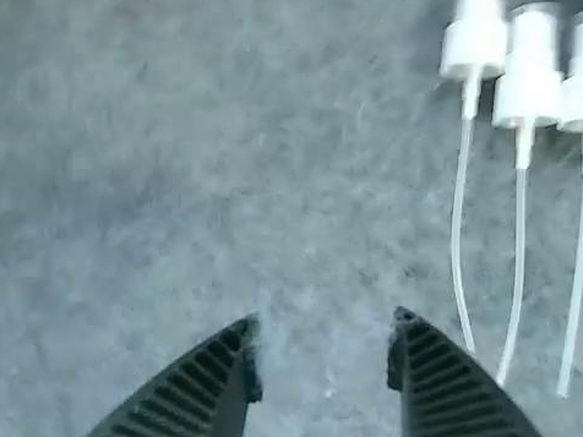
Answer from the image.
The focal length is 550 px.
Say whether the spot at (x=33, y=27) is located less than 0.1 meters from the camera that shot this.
No
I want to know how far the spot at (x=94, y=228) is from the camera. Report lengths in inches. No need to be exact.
Around 11 inches.
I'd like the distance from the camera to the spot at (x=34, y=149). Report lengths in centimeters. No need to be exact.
It's about 27 centimeters away.
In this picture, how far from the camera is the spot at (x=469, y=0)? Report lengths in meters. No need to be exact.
Looks like 0.21 meters.
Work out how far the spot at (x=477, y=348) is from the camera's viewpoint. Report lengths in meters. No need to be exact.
Estimated at 0.23 meters.
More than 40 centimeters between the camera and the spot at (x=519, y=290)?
No
